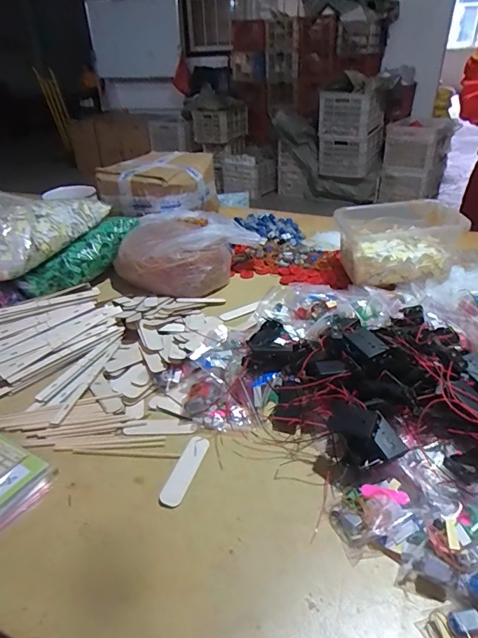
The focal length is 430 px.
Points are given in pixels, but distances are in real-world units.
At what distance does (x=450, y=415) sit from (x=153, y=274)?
596mm

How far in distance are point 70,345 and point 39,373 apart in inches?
2.70

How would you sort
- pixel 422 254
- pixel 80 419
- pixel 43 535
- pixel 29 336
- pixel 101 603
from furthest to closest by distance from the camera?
pixel 422 254 → pixel 29 336 → pixel 80 419 → pixel 43 535 → pixel 101 603

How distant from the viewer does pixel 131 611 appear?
40.7 centimetres

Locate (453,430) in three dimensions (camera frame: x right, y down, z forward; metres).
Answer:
(0.245, 0.127, 0.486)

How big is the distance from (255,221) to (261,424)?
2.391ft

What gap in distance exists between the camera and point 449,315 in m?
0.729

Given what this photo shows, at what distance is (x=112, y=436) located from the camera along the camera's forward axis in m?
0.587

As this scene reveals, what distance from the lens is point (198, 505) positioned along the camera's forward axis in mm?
496

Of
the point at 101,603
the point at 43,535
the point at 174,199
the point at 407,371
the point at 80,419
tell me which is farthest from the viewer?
the point at 174,199

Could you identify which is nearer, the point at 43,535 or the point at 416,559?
the point at 416,559

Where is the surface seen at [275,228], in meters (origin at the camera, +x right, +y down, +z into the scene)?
(0.092, -0.228, 1.079)

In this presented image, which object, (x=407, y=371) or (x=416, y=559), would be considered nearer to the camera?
(x=416, y=559)

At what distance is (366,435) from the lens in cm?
48.5

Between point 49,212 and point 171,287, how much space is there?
0.967 ft

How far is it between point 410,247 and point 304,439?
0.507 m

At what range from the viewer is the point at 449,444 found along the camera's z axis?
500 mm

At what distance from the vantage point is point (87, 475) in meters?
0.535

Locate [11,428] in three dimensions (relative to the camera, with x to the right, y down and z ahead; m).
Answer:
(-0.322, 0.154, 0.603)

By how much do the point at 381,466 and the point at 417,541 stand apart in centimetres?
8.6

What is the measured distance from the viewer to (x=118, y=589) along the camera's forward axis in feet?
1.391

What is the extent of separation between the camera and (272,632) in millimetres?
386

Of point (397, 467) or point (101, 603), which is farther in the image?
point (397, 467)
